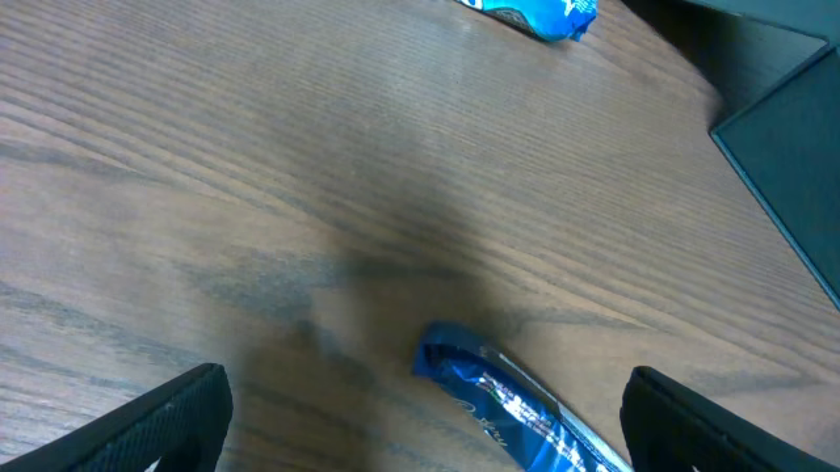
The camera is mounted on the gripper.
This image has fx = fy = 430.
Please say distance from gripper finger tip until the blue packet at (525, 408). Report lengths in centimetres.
Around 9.5cm, I'd say.
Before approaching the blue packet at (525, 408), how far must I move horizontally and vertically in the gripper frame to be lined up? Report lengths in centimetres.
Move 4.2cm to the right and 6.6cm down.
